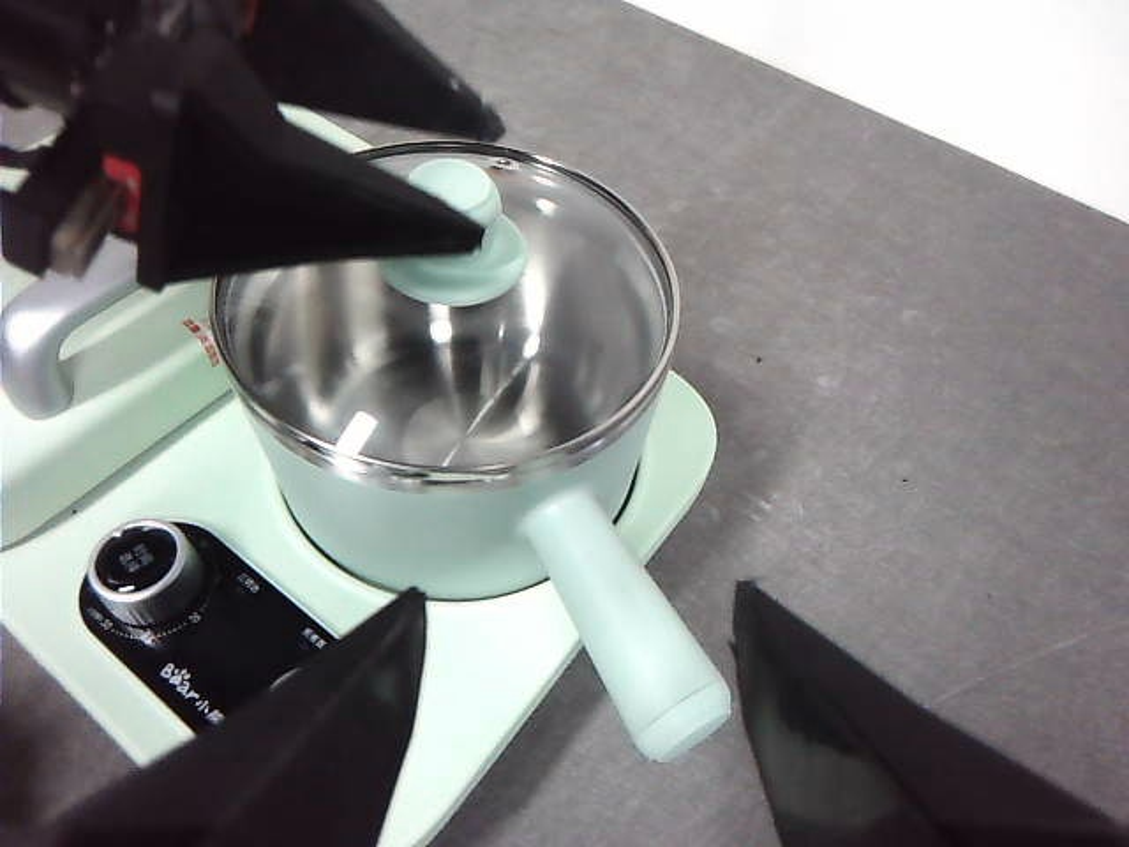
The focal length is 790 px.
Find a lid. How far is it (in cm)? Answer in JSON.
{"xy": [371, 374], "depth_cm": 26.6}
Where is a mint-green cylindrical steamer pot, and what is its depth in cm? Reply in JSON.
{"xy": [507, 486], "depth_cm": 24.0}
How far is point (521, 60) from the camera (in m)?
0.629
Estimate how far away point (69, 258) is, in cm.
17.2
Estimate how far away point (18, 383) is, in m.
0.283
